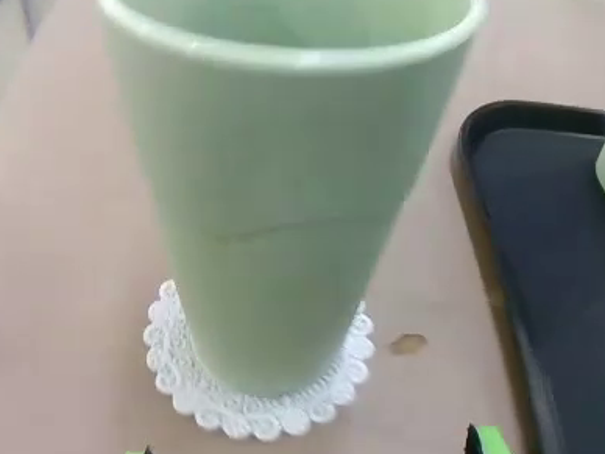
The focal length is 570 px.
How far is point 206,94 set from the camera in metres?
0.095

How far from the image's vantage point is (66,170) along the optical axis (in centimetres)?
29.3

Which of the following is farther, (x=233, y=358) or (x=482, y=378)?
(x=482, y=378)

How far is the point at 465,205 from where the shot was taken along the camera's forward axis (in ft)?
0.975

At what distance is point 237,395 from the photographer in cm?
21.7

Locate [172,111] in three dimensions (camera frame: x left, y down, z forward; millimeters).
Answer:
(24, -22, 102)

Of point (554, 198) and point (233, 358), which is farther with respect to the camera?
point (554, 198)

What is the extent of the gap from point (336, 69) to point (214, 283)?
0.259 ft

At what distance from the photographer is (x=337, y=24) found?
164mm

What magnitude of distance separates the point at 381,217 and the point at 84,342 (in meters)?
0.153

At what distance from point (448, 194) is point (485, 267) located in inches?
2.01

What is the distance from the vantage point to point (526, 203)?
0.983ft

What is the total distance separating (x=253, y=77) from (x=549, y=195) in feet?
0.859

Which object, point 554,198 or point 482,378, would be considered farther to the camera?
point 554,198

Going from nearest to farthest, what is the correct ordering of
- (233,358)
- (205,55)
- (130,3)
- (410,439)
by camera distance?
1. (205,55)
2. (130,3)
3. (233,358)
4. (410,439)

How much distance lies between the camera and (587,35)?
466mm

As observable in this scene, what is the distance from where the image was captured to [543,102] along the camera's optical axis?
1.139 feet

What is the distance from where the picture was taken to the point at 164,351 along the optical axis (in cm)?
22.8

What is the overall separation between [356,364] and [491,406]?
0.061m

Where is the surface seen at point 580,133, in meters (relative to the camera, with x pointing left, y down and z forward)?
(-0.188, -0.066, 0.349)

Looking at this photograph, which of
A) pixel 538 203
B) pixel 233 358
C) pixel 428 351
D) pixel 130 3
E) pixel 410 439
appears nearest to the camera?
pixel 130 3

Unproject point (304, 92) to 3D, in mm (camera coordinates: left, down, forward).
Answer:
(0, -22, 93)

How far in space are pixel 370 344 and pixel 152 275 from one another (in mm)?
103
